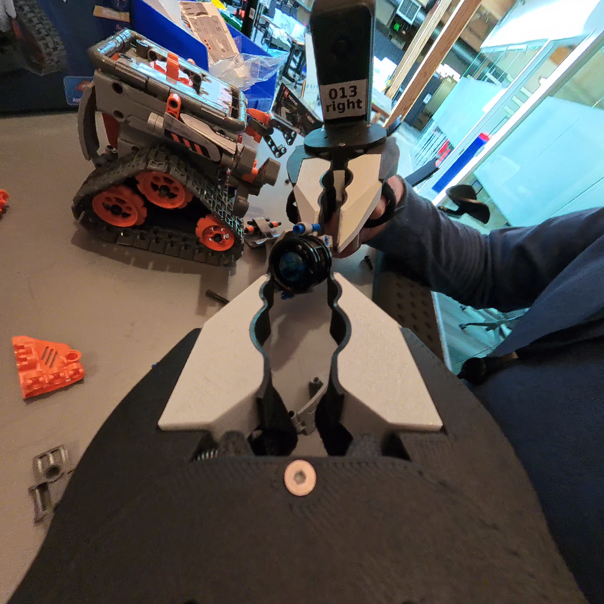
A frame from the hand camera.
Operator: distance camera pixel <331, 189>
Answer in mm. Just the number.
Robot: 217
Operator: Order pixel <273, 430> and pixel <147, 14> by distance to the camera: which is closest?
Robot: pixel <273, 430>
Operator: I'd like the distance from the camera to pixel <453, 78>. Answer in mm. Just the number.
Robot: 4800
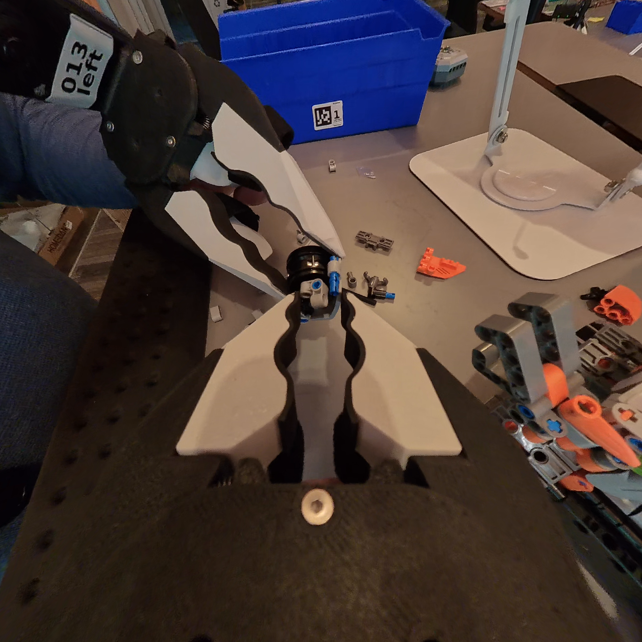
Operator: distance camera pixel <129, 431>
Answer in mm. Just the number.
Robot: 180
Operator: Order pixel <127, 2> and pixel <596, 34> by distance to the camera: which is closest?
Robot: pixel <596, 34>
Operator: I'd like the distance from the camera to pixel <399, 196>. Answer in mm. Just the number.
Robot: 313
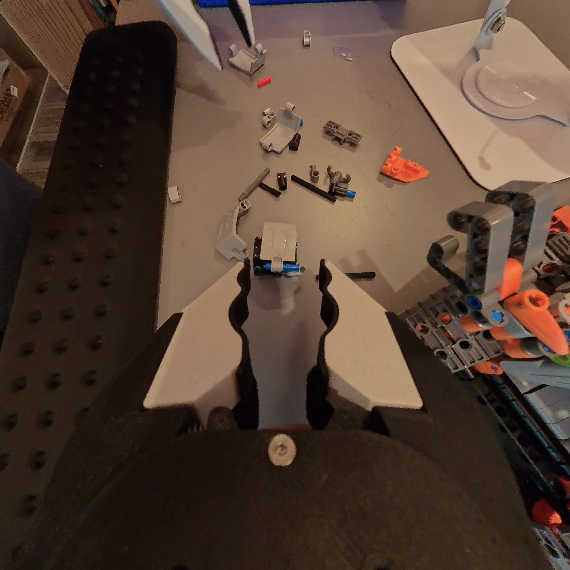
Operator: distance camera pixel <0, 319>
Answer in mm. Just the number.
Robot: 169
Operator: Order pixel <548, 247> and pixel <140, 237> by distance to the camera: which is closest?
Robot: pixel <548, 247>
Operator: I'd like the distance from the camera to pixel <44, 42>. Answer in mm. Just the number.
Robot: 483
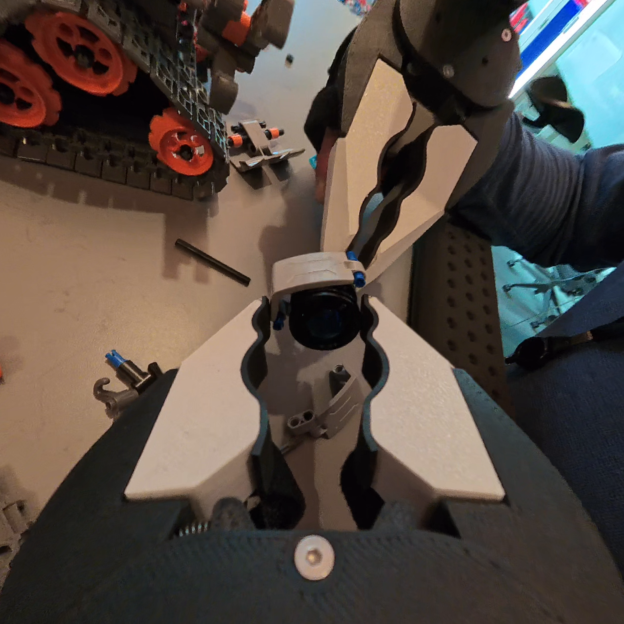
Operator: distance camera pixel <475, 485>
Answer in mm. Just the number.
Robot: 60
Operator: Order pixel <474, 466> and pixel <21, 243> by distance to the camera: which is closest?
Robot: pixel <474, 466>
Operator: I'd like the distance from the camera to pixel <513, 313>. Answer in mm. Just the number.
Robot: 2605
